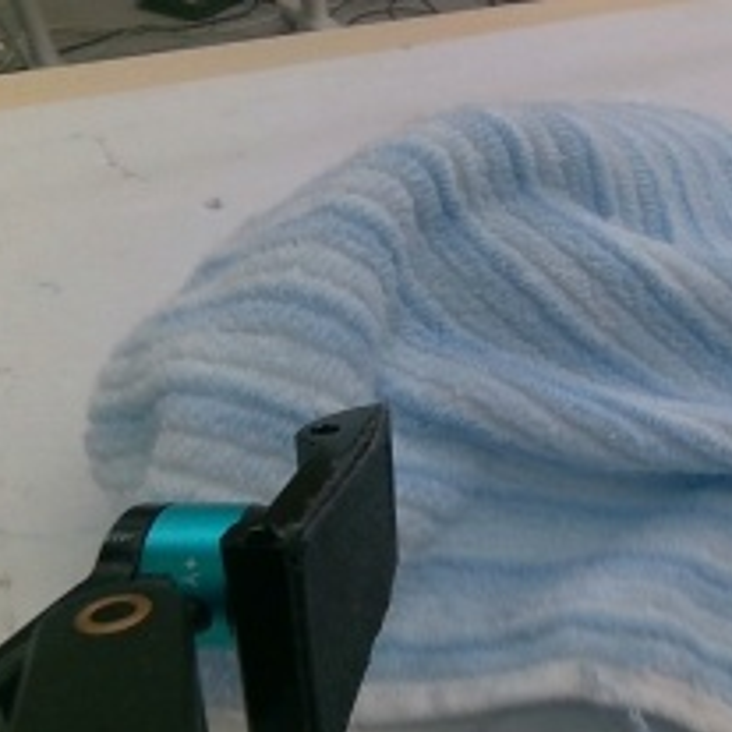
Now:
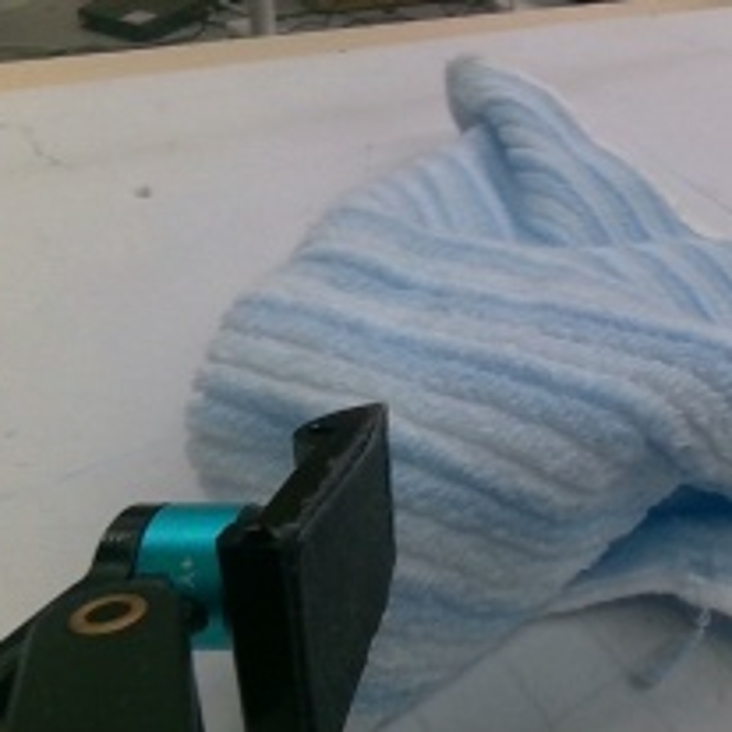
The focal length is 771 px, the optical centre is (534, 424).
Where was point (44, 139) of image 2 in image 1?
[116, 149]
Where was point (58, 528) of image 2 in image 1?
hidden
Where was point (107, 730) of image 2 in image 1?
on the gripper
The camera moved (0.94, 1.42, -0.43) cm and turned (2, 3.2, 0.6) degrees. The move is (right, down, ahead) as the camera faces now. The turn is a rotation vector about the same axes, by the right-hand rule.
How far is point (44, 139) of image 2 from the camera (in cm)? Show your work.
In image 1: (116, 149)
Lens distortion: small
Without the rotation = (116, 149) rotated by (-2, -3.2, -0.6) degrees = (61, 175)
Disparity in y = 175 − 139 = 36 px
Pixels from centre = 175 − 424 = -249 px
Depth = (focal length × move down − pixels from centre × move ahead) / disparity = (771 × 1.42 − (-249) × (-0.43)) / 36 = (1094.82 − 107.07) / 36 = 987.75 / 36 = 27.4 cm
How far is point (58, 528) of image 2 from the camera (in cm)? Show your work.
In image 1: hidden, so can't triangulate
Depth by eye ≈ 16.3 cm
